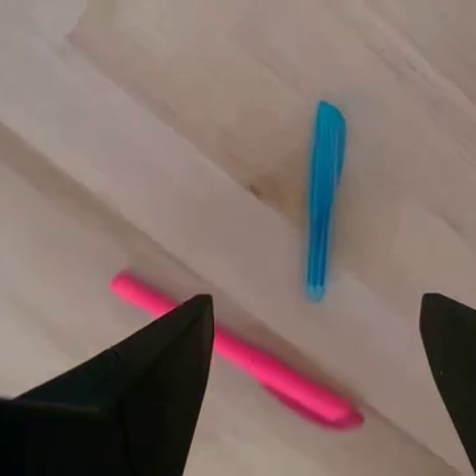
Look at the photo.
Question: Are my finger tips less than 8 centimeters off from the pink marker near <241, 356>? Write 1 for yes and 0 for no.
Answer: 0

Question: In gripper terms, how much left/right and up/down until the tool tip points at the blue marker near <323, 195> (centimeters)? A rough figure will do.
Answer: right: 1; up: 1

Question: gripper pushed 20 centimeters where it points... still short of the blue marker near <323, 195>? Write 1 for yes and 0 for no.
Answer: 0

